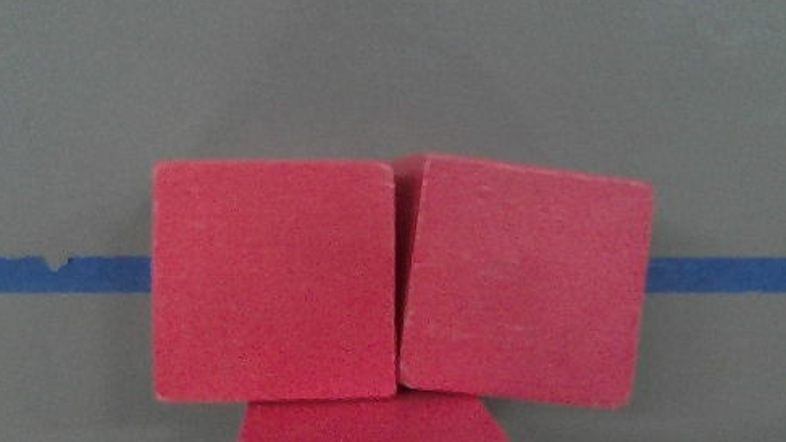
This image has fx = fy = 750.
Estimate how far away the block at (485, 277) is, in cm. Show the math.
Real span ≈ 5.4 cm
Edge pixels: (401, 268), (643, 294)
Span in pixels = sqrt((643 - 401)^2 + (294 - 268)^2) = 243 px
Depth = focal length * real span / span in pixels = 750 * 5.4 / 243 = 16.7 cm
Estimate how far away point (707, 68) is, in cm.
21.7
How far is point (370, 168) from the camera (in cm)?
16.2
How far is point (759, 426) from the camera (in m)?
0.218
